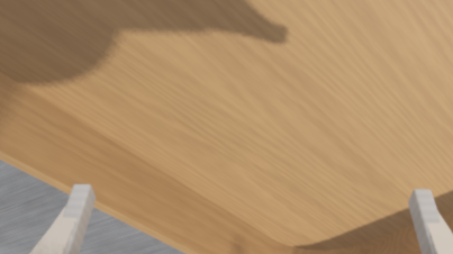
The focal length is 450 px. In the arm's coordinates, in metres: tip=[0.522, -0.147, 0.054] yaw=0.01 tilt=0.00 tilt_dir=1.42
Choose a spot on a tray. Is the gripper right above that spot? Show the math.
Tray: pixel (273, 33)
Where the gripper would land: (253, 66)
Error right in the image ≈ 0.007 m
Error up in the image ≈ 0.016 m
Image right, in the arm's axes = (cos(yaw), sin(yaw)) = (cos(0.01), sin(0.01)) = (1.000, 0.010)
Image up, in the arm's axes = (-sin(yaw), cos(yaw)) = (-0.010, 1.000)
Move = error right * image right + error up * image up = 0.007 * (1.000, 0.010) + 0.016 * (-0.010, 1.000) = (0.007, 0.016) m
New position = tip + move = (0.522, -0.147) + (0.007, 0.016) = (0.529, -0.131) m
Distance to move = sqrt(0.007^2 + 0.016^2) = 0.017 m
Lined up (within 0.02 m)? 0.017 < 0.02, so yes
